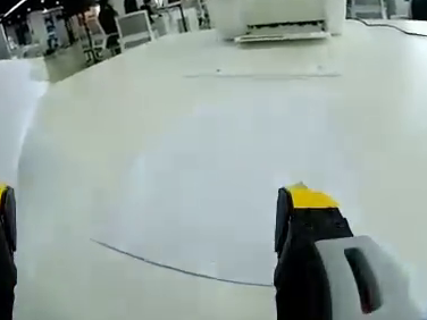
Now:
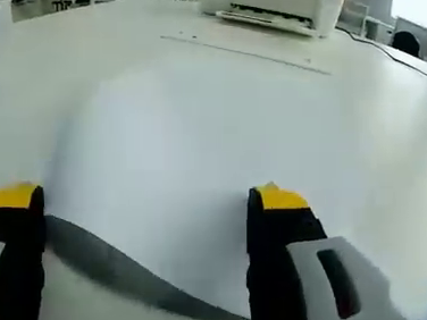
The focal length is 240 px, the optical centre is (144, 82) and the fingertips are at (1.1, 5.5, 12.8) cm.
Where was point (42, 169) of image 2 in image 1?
[110, 221]
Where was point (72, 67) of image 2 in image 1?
[117, 121]
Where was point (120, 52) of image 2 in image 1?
[155, 100]
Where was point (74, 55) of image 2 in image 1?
[117, 109]
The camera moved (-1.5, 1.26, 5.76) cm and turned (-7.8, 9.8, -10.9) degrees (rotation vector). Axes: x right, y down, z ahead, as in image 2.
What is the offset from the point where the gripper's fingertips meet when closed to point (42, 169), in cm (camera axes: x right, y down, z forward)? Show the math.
Same point in image 1: (110, 221)
Lens distortion: too large to triangulate
Depth by eye ~ 13.6 cm
Right of the camera ~ -6.5 cm
Down from the camera ~ 5.6 cm
Offset = (right, down, depth) - fingertips = (-6.5, 5.6, 13.6) - (1.1, 5.5, 12.8) = (-7.6, 0.1, 0.8) cm
Between the fingers? no
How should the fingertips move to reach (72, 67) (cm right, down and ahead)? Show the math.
Same point in image 1: (117, 121)
Lens distortion: too large to triangulate
Depth by eye ~ 29.1 cm
Right of the camera ~ -9.1 cm
Down from the camera ~ -1.9 cm
Offset = (right, down, depth) - fingertips = (-9.1, -1.9, 29.1) - (1.1, 5.5, 12.8) = (-10.2, -7.4, 16.3) cm
Between the fingers? no
